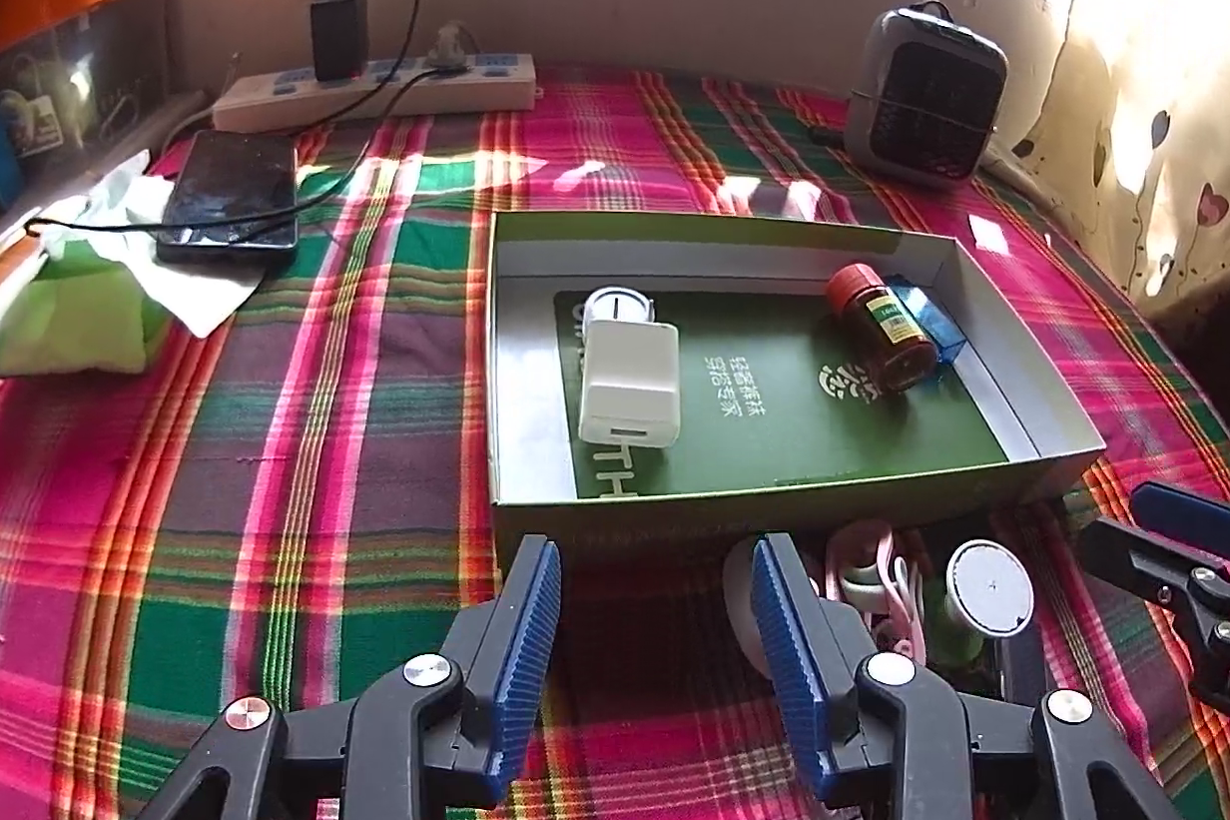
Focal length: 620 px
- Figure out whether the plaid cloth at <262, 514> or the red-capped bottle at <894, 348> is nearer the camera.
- The plaid cloth
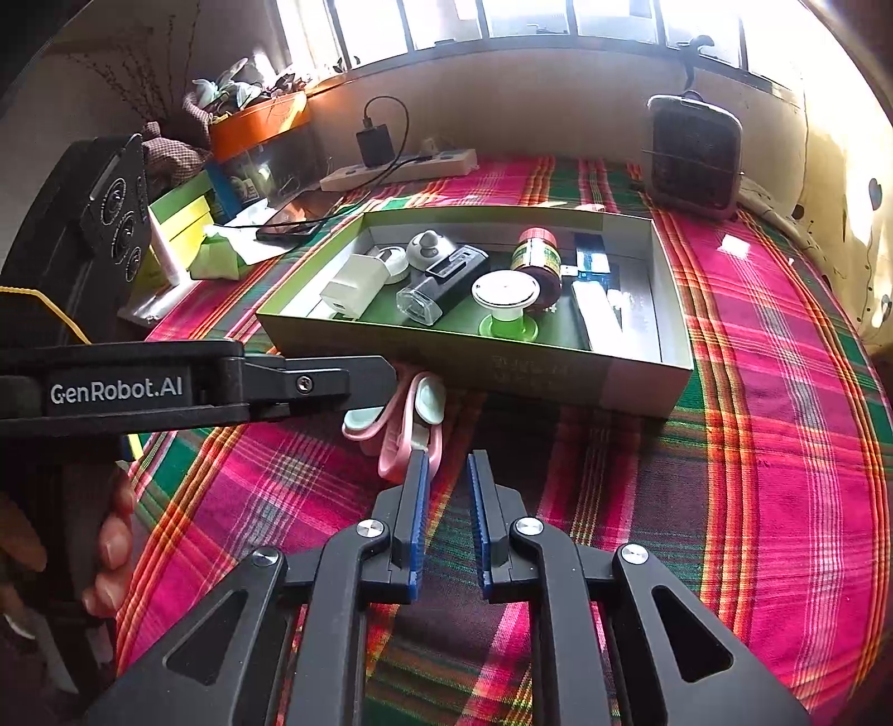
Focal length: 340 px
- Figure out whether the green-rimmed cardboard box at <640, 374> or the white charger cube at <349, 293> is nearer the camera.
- The green-rimmed cardboard box
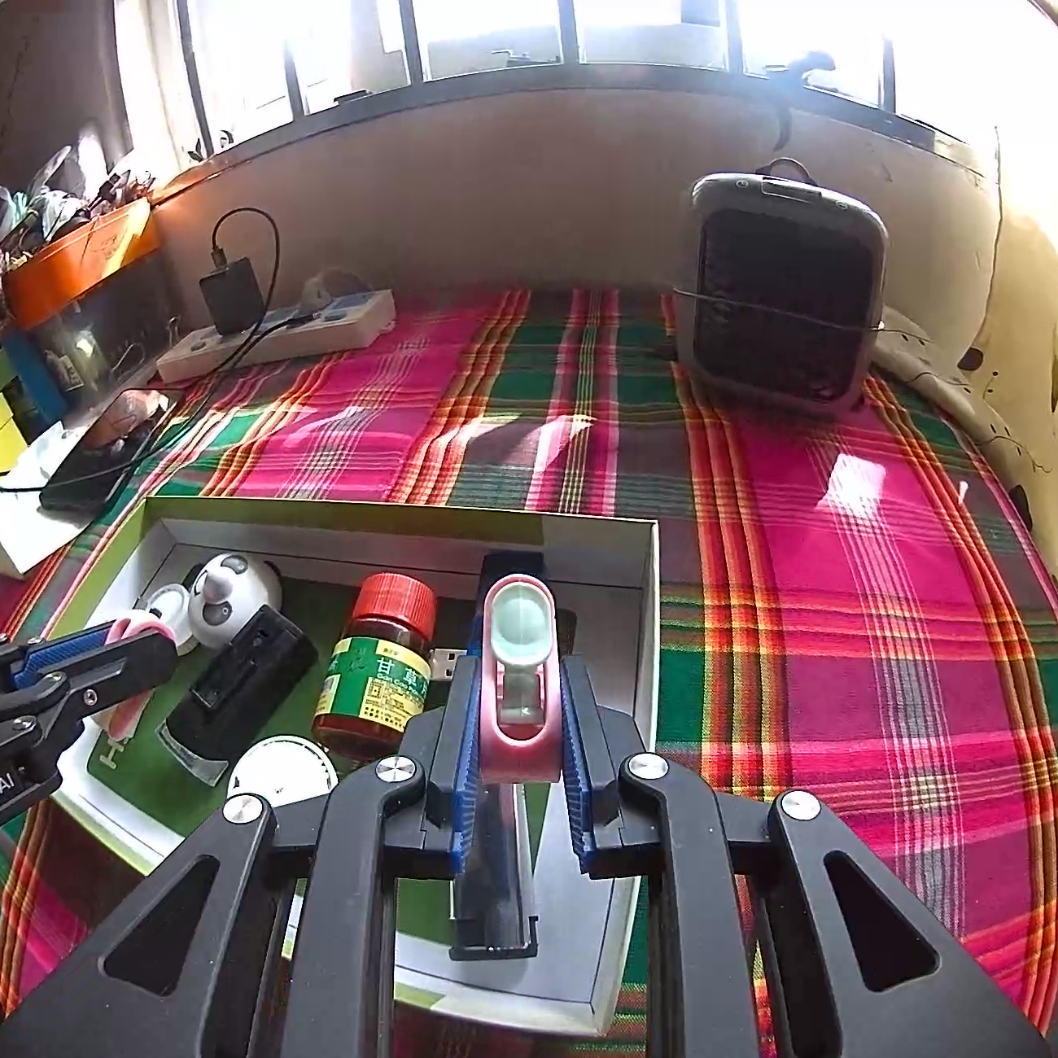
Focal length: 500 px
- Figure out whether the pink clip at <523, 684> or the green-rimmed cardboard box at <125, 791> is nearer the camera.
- The pink clip
